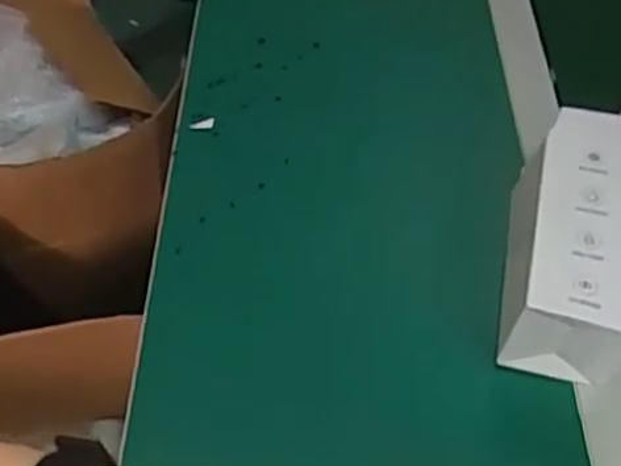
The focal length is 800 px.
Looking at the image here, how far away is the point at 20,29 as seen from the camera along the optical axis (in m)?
1.310

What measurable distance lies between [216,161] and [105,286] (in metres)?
0.549

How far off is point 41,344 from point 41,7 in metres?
0.580

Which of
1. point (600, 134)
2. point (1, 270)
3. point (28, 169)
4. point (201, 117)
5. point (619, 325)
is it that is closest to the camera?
point (619, 325)

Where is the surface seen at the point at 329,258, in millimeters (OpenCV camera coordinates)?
(14, 19, 602)

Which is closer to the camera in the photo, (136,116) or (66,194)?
(66,194)

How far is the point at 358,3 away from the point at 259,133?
428 mm

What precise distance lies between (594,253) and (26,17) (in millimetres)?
1087

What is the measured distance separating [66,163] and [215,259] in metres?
0.465

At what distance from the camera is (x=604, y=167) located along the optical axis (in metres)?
0.576

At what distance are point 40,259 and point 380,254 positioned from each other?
0.704m

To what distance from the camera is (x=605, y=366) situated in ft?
1.737

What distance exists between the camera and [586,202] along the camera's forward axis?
0.560 m

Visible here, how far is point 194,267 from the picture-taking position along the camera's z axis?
24.80 inches

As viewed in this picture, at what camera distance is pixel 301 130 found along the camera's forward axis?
697mm

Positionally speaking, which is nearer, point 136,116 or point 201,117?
point 201,117

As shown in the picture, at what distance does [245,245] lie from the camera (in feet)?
2.065

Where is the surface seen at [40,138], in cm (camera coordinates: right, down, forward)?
(-40.9, -14.2, 119.8)

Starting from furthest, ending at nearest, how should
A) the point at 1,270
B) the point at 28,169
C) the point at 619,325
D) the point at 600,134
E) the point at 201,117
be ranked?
the point at 1,270, the point at 28,169, the point at 201,117, the point at 600,134, the point at 619,325

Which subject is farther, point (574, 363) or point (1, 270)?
point (1, 270)

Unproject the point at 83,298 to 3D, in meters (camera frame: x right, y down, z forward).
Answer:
(-0.331, 0.095, 1.167)

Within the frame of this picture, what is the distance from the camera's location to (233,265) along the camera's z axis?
0.624m

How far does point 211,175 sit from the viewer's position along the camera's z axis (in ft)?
2.184
